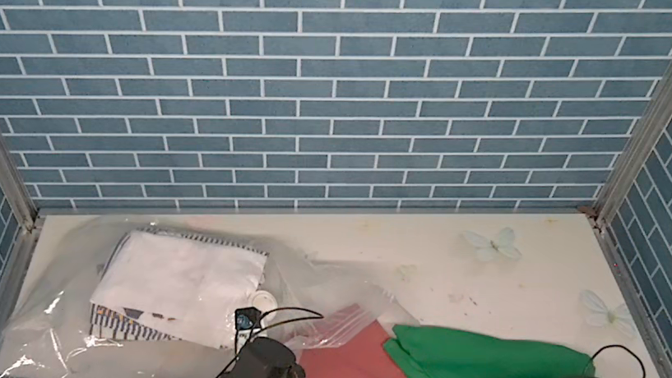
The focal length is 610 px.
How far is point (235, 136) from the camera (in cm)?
112.5
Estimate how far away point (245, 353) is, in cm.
69.4
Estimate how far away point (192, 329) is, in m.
0.98
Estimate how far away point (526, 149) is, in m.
1.16
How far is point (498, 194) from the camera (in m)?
1.25
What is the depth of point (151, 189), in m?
1.23
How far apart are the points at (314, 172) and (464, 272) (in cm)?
34.8
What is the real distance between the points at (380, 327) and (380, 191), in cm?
32.7
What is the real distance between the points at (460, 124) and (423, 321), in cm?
36.8
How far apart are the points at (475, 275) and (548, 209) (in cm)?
26.0
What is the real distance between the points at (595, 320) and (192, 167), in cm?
79.5
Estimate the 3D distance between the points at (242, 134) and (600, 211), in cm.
75.5
